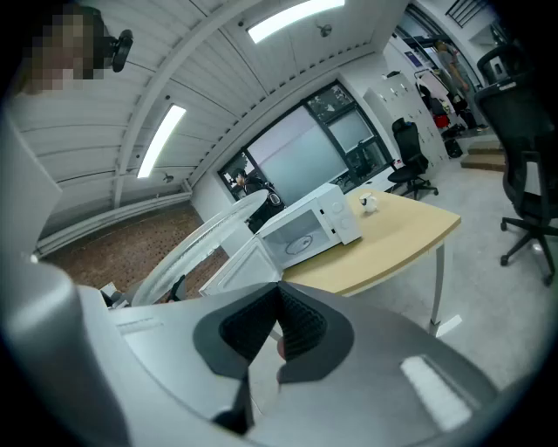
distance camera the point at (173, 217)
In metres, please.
Estimated at 2.736 metres.
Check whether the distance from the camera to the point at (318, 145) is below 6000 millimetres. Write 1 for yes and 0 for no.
1
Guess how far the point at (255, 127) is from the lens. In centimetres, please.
About 248.7 centimetres.
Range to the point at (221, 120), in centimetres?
The point at (221, 120) sits about 203.1 centimetres away.
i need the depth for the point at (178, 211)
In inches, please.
114.3 inches.
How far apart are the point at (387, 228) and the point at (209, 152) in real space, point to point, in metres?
That's roughly 3.482 metres.
